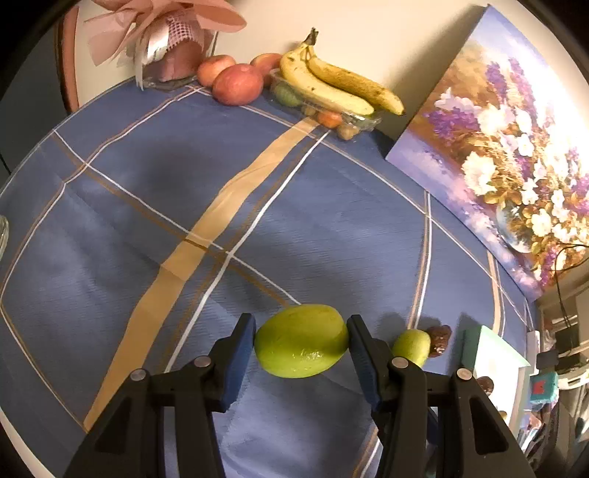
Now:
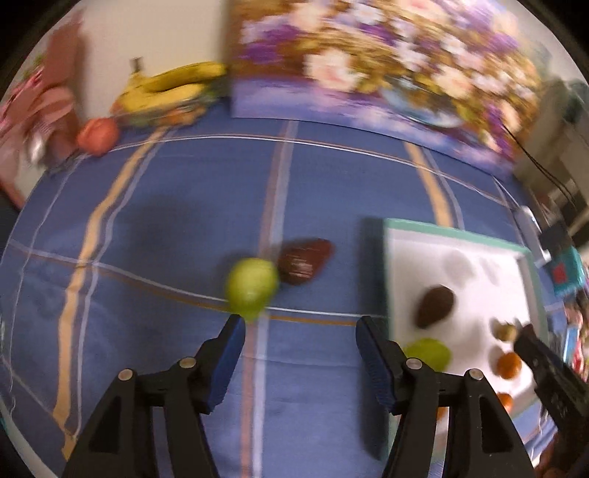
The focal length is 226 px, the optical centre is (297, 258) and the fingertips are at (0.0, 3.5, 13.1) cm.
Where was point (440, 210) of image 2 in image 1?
[497, 320]
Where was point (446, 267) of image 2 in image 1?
[489, 364]
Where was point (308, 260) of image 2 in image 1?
[445, 342]
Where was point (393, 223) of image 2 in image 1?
[483, 329]
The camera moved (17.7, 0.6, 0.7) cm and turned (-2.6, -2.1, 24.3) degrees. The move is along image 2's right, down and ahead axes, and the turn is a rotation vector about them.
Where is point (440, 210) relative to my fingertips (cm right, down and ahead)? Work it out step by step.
Match in image 1: (497, 320)
Lens distortion: too large to triangulate
Depth by eye ≈ 24.6 cm
Right of the camera ≈ 18.5 cm
Down from the camera ≈ -6.3 cm
Offset = (right, down, depth) - fingertips = (18.5, -6.3, 24.6) - (0.0, 3.5, 13.1) = (18.5, -9.8, 11.5) cm
Between the fingers? no
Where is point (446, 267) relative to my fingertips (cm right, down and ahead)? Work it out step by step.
Match in image 1: (489, 364)
Lens distortion: too large to triangulate
Depth by eye ≈ 21.5 cm
Right of the camera ≈ 16.8 cm
Down from the camera ≈ 1.1 cm
Offset = (right, down, depth) - fingertips = (16.8, 1.1, 21.5) - (0.0, 3.5, 13.1) = (16.8, -2.4, 8.4) cm
Between the fingers? no
